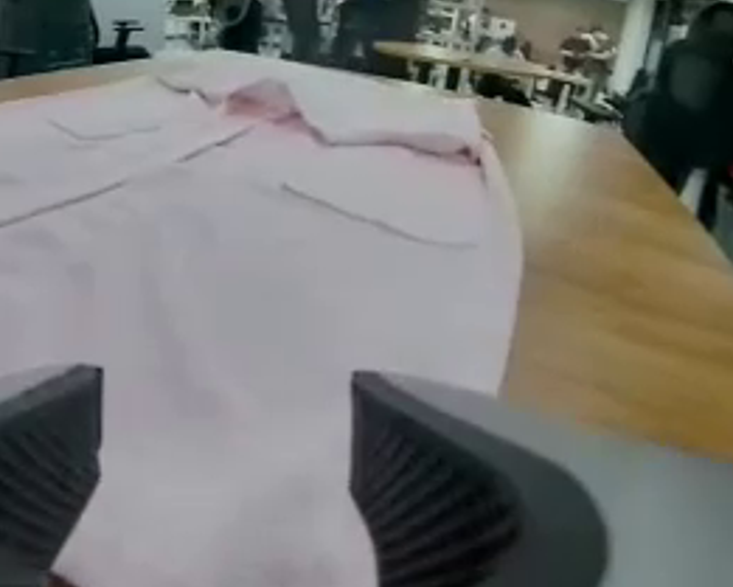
| the point at 172,341 depth value (mm) | 177 |
| the point at 248,105 camera distance (mm) | 471 |
| line length the point at 172,341 to the point at 124,26 (mm) | 3527 |
| spatial distance the point at 248,105 to the point at 593,363 (mm) | 441 |
